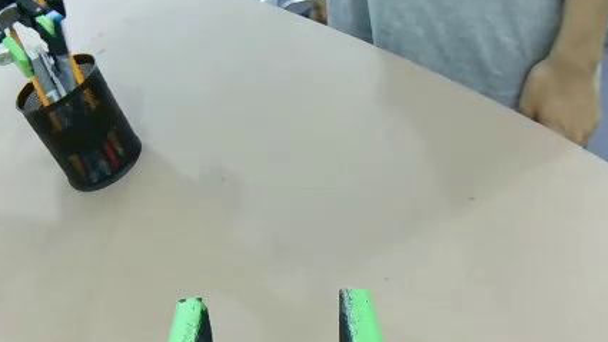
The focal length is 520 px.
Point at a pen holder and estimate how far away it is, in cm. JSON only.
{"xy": [85, 129], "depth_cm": 43.4}
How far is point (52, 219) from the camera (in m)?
0.46
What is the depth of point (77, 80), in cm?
42.7
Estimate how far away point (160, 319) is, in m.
0.35
